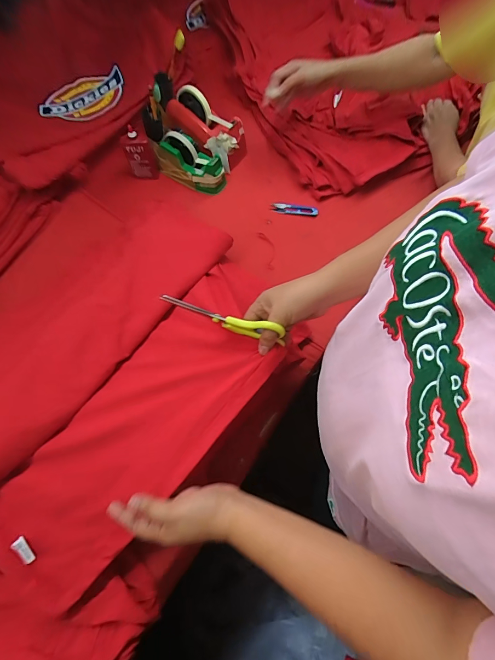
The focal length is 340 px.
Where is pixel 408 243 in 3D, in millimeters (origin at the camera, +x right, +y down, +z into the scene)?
(136, -73, 285)

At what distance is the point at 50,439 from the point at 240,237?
49.6 centimetres

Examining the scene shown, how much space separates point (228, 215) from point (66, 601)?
685mm

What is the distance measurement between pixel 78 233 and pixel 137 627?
685 millimetres

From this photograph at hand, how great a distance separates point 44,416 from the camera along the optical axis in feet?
1.54

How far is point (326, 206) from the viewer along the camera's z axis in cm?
75.1

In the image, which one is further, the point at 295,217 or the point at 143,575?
the point at 295,217

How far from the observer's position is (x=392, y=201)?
31.66 inches

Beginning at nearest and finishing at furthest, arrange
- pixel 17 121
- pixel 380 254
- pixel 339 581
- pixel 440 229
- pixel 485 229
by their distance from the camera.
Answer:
pixel 485 229 → pixel 440 229 → pixel 339 581 → pixel 380 254 → pixel 17 121

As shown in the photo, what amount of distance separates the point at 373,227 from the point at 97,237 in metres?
0.63

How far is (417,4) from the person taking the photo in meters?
1.10

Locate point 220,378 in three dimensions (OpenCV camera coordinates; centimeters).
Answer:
(-3.8, 7.0, 47.7)

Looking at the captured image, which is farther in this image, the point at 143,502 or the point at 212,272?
the point at 212,272

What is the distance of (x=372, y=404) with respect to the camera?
0.949 ft

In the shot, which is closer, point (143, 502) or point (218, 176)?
point (143, 502)

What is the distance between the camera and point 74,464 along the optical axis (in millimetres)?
462

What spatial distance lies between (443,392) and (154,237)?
51.5 centimetres

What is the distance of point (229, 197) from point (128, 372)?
1.479ft

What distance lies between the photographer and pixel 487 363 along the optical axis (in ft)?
0.64

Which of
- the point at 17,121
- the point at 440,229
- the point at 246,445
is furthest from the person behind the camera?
the point at 17,121

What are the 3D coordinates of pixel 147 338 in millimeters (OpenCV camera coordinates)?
(-163, 14, 548)

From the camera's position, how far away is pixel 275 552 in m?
0.35

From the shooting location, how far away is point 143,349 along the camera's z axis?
0.54 metres
